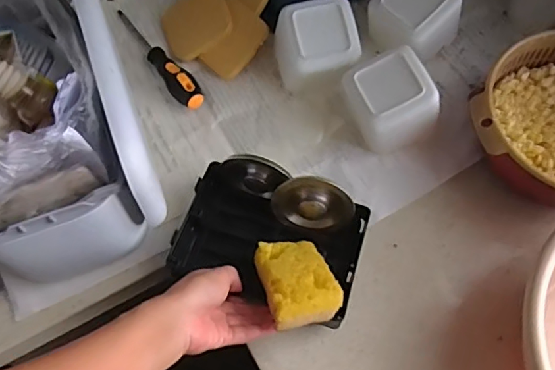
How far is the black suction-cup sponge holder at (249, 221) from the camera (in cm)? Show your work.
Edge pixels: (187, 212), (357, 266)
Actual size parallel to the image plane: about 18.6 cm
Apparent size = sqrt((357 - 187)^2 + (266 - 212)^2) = 178 px
Focal length: about 510 px
Depth = focal length * actual size / apparent size = 510 * 18.6 / 178 = 53.3 cm
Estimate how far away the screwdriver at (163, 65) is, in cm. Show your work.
Edge pixels: (117, 14), (204, 101)
Actual size parallel to the image plane: about 15.8 cm
Apparent size = sqrt((204 - 117)^2 + (101 - 14)^2) = 123 px
Depth = focal length * actual size / apparent size = 510 * 15.8 / 123 = 65.5 cm
